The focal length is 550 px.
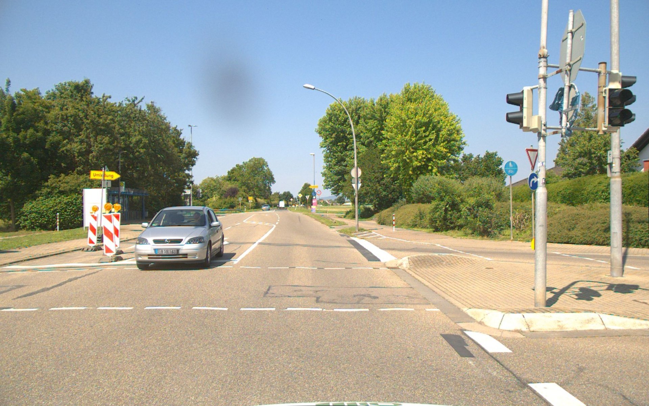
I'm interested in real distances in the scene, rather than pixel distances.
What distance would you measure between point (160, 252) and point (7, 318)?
17.1 ft

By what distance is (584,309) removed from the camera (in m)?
7.31

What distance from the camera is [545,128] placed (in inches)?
310

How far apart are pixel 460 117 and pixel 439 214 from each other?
29187 millimetres

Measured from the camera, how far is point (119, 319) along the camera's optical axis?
7120mm

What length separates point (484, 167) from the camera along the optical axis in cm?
6290

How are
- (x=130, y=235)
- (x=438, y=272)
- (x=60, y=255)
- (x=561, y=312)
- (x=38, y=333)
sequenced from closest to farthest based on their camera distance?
(x=38, y=333) < (x=561, y=312) < (x=438, y=272) < (x=60, y=255) < (x=130, y=235)

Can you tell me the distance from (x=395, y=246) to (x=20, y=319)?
14394 millimetres

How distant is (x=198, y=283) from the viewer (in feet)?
33.5

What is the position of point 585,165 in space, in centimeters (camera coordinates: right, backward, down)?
(1606, -3425, -202)

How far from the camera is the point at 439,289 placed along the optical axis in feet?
32.4

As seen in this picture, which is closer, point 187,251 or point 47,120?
point 187,251

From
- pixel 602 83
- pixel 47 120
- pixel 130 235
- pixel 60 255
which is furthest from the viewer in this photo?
pixel 47 120

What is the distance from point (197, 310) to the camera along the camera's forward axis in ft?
25.2

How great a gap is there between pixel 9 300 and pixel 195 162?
6022 centimetres

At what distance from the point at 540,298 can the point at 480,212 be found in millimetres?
16106

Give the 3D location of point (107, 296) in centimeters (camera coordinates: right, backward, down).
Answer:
(-362, -889, 150)

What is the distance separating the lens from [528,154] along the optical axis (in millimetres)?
18707

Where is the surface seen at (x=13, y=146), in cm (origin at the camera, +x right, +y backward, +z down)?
(-2162, -3733, -346)

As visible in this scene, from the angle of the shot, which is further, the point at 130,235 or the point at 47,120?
the point at 47,120

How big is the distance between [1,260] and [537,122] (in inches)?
590

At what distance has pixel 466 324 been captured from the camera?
7.12 metres

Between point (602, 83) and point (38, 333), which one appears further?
point (602, 83)
